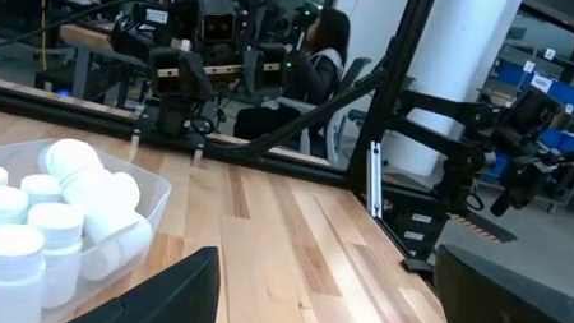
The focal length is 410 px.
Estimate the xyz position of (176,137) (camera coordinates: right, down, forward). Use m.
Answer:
(-0.194, -0.041, 0.737)

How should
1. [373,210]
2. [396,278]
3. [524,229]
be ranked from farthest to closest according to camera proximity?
[524,229] > [373,210] > [396,278]

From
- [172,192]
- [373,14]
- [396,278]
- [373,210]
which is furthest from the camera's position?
[373,14]

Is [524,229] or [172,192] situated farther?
[524,229]

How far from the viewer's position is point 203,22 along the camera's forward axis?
22.19 inches

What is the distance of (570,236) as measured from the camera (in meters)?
4.02

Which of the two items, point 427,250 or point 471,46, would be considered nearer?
point 427,250

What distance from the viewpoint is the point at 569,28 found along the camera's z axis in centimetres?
389.5

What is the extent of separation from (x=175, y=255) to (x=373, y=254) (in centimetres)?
28.1

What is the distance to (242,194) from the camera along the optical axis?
0.64m

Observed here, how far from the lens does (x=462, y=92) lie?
11.693 ft

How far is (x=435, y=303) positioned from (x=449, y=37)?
344.8cm

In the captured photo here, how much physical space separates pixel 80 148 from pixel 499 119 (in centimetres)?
77.1

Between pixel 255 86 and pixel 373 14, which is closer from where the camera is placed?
pixel 255 86

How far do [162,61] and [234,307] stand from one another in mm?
345

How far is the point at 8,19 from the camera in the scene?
3.49 metres

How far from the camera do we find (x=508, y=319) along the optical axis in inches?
2.87

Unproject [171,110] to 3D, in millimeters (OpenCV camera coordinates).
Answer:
(-197, -86, 718)

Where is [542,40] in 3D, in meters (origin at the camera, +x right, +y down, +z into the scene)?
(2.419, -1.141, 3.923)

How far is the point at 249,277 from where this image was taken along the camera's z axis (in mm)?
429

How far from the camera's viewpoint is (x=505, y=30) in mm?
3545

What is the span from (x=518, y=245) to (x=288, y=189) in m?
3.37

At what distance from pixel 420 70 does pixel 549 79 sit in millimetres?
1379
